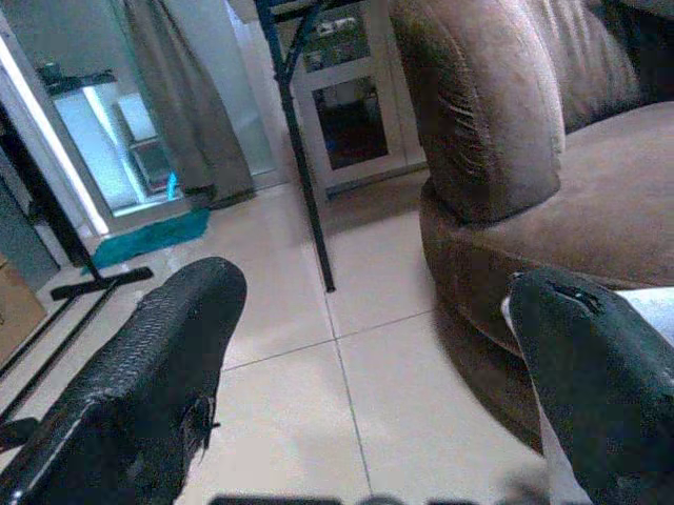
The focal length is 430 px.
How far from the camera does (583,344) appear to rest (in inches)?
2.87

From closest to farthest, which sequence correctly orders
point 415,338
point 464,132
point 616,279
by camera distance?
point 616,279, point 464,132, point 415,338

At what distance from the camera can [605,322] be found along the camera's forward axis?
0.228 feet

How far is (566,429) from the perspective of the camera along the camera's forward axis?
81 millimetres

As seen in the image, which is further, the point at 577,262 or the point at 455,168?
the point at 455,168

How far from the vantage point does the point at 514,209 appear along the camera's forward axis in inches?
20.36

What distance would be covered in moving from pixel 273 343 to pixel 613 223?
768 mm

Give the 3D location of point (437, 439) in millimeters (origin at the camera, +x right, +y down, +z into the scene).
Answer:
(156, 305, 696)

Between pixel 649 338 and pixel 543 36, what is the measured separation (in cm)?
73.0

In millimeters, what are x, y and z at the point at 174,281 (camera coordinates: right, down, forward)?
(-32, 6, 82)

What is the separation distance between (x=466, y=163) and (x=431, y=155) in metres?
0.098

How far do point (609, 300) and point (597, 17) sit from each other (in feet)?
2.612

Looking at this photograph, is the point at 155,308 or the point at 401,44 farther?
the point at 401,44

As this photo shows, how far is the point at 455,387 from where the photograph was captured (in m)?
0.782

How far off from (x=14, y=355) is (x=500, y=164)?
141.0cm

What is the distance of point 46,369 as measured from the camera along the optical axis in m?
1.142

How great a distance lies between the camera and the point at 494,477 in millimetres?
618

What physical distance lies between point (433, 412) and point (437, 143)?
1.510 ft

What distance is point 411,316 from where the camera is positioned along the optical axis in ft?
3.239

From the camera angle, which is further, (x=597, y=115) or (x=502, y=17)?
(x=597, y=115)

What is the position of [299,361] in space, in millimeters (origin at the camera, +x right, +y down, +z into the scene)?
(-91, 241, 940)

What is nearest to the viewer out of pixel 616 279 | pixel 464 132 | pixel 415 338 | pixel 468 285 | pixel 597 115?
pixel 616 279

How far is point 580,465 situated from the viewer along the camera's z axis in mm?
77
